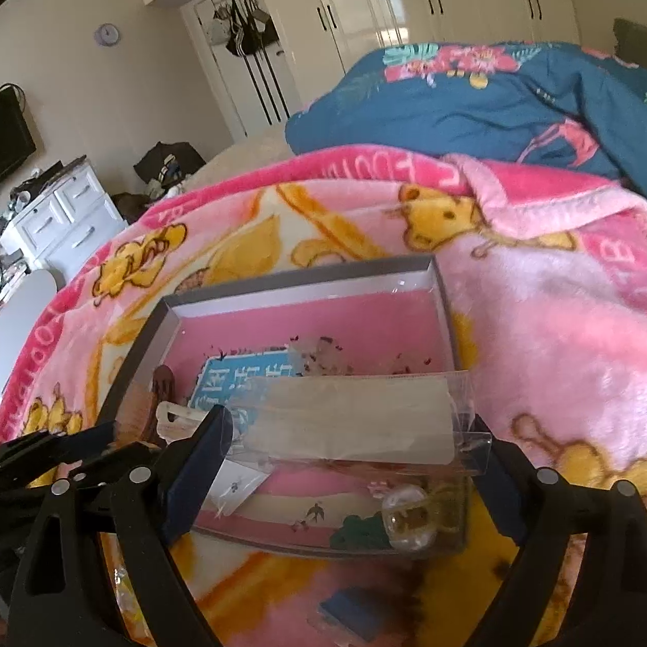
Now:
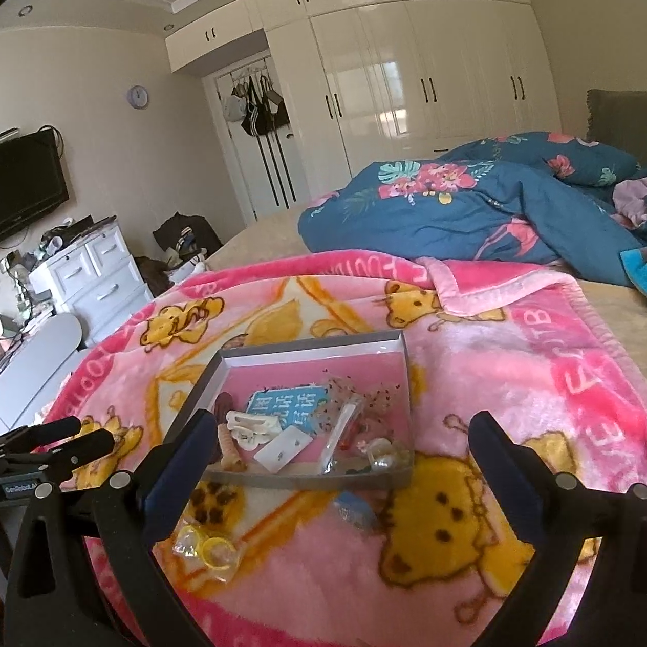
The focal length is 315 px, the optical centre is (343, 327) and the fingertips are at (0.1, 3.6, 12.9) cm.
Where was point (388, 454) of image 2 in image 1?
[422, 524]
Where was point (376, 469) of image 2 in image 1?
[401, 547]
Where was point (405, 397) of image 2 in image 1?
[445, 375]
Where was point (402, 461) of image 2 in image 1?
[446, 530]
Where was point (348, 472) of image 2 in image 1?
[346, 523]
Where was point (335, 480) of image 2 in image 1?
[326, 553]
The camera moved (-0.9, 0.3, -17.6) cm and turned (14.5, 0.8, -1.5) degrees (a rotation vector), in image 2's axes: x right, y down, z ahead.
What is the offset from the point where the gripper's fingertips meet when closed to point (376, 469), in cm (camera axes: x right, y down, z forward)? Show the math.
Match in image 1: (401, 547)
Lens distortion: too large to triangulate
Depth: about 27.1 cm
Right of the camera: about 3.1 cm
Down from the camera: about 13.2 cm
Offset = (right, down, depth) - fingertips = (3.1, 13.2, 27.1) - (0.1, 3.6, 12.9) = (3.0, 9.6, 14.2) cm
Between the fingers? no
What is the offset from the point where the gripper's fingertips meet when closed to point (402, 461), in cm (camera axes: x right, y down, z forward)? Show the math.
Match in image 1: (446, 530)
Lens distortion: too large to triangulate
Depth: about 27.3 cm
Right of the camera: about 5.6 cm
Down from the camera: about 12.6 cm
Offset = (right, down, depth) - fingertips = (5.6, 12.6, 27.3) - (0.1, 3.6, 12.9) = (5.5, 9.0, 14.4) cm
Between the fingers? no
